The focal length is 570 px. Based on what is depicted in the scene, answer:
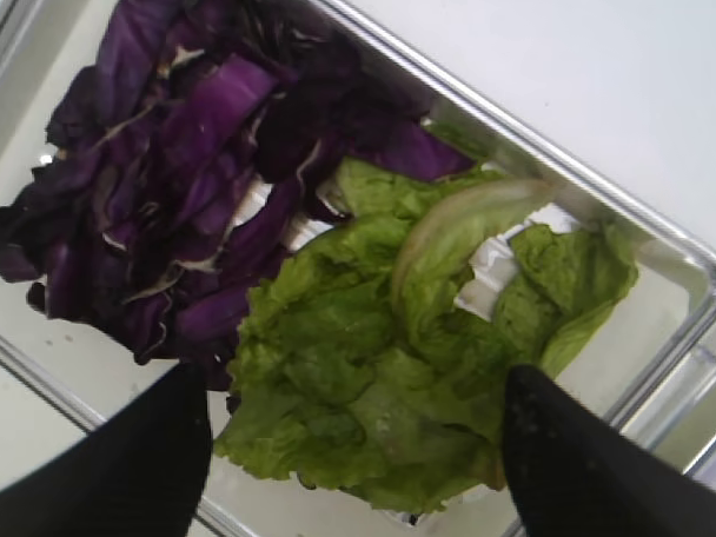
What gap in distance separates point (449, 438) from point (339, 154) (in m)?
0.093

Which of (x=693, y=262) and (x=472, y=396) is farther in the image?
(x=472, y=396)

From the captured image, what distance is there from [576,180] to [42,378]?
203mm

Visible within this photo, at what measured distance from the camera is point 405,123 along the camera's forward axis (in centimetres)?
17.4

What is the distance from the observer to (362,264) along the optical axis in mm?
174

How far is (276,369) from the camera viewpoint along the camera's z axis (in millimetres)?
178

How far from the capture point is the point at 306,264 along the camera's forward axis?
17.7 centimetres

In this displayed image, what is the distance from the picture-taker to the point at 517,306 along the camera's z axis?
18.5cm

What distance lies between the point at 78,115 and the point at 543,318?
0.161m

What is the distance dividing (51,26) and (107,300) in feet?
0.322

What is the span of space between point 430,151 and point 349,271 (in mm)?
45

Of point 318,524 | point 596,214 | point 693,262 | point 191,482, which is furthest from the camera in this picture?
point 318,524

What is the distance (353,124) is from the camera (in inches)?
6.69

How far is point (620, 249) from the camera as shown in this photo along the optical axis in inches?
6.19

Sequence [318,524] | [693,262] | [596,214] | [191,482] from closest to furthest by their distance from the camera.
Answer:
[191,482] < [693,262] < [596,214] < [318,524]

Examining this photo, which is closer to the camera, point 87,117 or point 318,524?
point 87,117

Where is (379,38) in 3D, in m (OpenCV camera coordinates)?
(0.006, -0.063, 0.155)

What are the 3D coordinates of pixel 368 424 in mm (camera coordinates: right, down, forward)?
(3, 48, 177)

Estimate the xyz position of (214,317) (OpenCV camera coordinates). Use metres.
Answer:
(-0.049, 0.017, 0.197)

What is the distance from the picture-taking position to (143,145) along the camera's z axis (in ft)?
0.607

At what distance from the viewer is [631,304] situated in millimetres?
186

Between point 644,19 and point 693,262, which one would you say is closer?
point 693,262

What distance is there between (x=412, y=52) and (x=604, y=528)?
0.146 m
